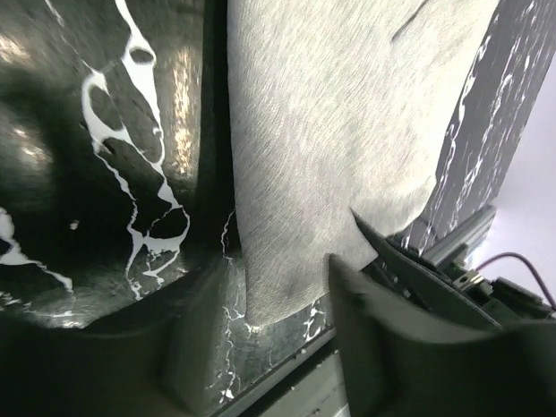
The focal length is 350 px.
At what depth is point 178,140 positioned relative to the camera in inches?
4.98

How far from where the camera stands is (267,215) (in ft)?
0.508

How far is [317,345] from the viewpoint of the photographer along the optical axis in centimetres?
29.6

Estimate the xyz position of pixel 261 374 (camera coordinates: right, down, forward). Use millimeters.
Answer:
(-11, 116, 240)

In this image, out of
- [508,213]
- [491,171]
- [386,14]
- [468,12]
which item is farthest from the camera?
[508,213]

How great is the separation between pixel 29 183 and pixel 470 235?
67.7 centimetres

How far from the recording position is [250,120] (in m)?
0.131

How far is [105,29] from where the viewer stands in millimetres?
98

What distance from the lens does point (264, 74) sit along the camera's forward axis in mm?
127

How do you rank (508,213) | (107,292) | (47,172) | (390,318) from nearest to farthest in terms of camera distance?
(390,318) < (47,172) < (107,292) < (508,213)

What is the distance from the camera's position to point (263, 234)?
0.520ft

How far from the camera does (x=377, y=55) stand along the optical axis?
17.4 cm

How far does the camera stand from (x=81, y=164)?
106 millimetres

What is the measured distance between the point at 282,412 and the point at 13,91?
0.290 meters

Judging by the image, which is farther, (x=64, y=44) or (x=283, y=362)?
(x=283, y=362)

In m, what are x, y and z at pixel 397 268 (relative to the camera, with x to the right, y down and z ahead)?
(0.069, 0.034, 0.198)

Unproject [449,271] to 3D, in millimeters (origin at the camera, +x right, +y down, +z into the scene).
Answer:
(260, 96, 522)

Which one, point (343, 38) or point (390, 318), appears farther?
point (343, 38)

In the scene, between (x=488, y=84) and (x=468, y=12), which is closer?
(x=468, y=12)

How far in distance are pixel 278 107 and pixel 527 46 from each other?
1.536 feet

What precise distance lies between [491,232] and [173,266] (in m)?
0.802

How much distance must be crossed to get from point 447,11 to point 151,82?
0.640 ft

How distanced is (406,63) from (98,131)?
16.6cm
